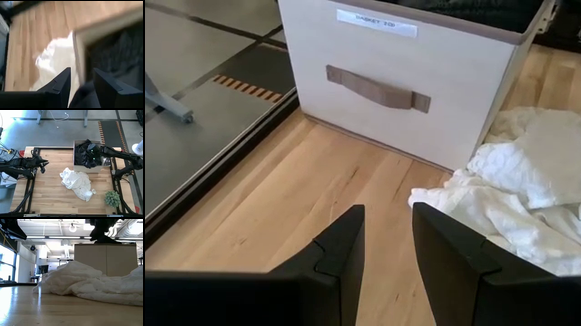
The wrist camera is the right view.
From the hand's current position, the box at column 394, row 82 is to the right.
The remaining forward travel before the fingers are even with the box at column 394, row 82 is 263 millimetres.
